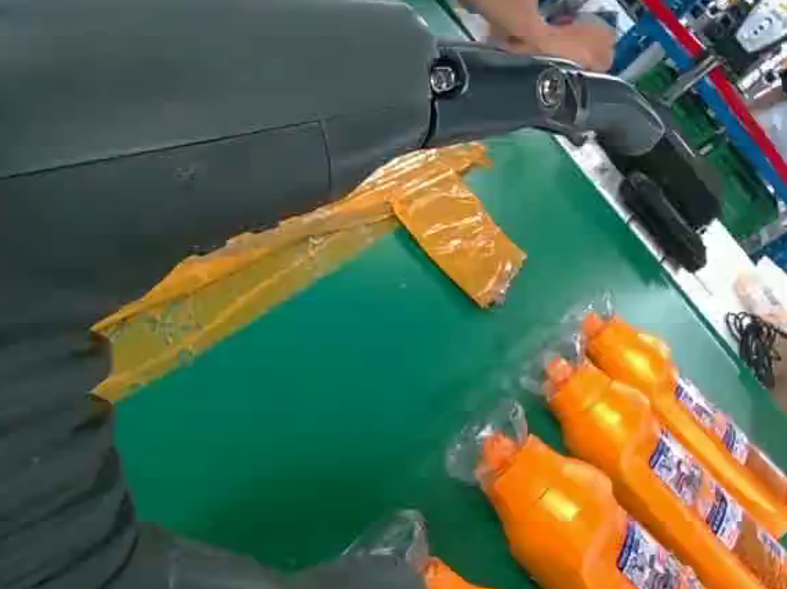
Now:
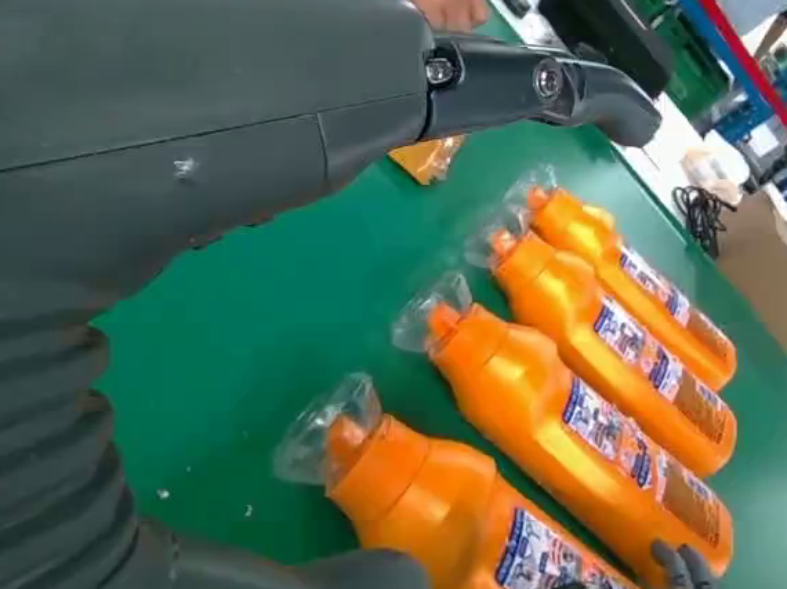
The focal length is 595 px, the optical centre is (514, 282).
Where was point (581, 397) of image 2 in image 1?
[637, 542]
